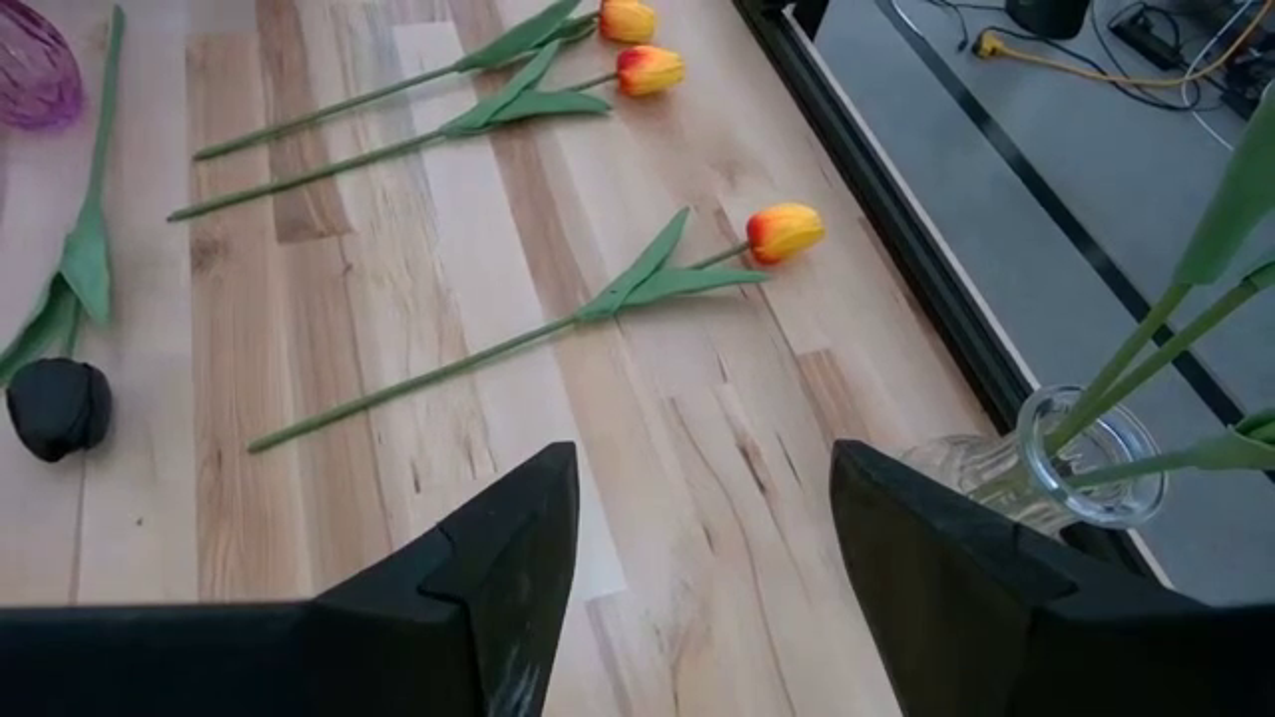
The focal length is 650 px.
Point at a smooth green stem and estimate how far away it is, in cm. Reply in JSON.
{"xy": [275, 130], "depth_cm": 39.7}
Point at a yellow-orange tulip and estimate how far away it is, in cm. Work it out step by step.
Pixel: (785, 228)
Edge pixels: (750, 246), (816, 213)
Apparent size = √((816 − 750)² + (246 − 213)²) = 74 px
Actual size ≈ 4.4 cm
Depth = focal length × actual size ÷ apparent size = 650 × 4.4 ÷ 74 = 38.6 cm
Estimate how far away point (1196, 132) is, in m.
2.03
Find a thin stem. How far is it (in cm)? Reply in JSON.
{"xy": [236, 198], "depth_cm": 36.8}
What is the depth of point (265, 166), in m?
0.38
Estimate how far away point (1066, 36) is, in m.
2.17
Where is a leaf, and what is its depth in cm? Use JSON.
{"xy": [524, 36], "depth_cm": 45.8}
